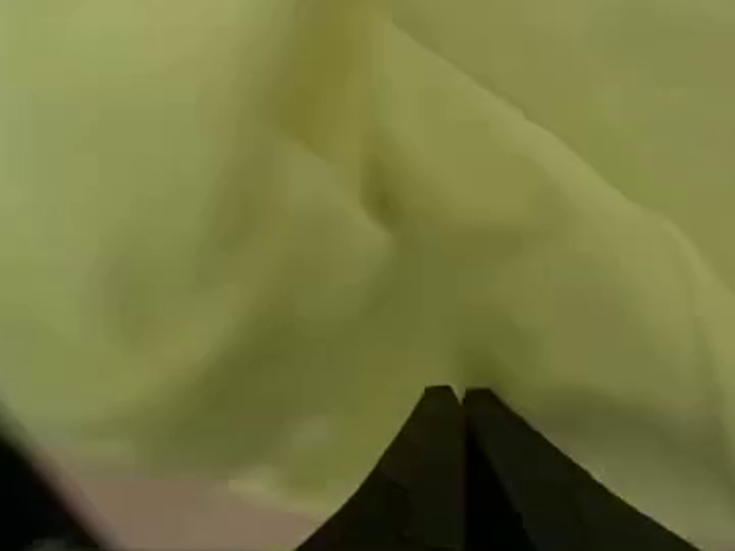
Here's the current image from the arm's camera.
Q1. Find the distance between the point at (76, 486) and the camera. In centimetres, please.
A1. 17.9 centimeters

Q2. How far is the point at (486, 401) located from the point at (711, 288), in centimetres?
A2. 4.0 centimeters

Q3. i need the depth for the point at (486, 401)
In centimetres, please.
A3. 9.4 centimeters

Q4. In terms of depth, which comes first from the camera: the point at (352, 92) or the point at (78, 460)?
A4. The point at (352, 92)

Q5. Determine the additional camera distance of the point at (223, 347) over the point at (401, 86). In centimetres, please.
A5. 3.2 centimeters

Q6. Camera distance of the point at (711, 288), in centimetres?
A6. 10.1 centimeters

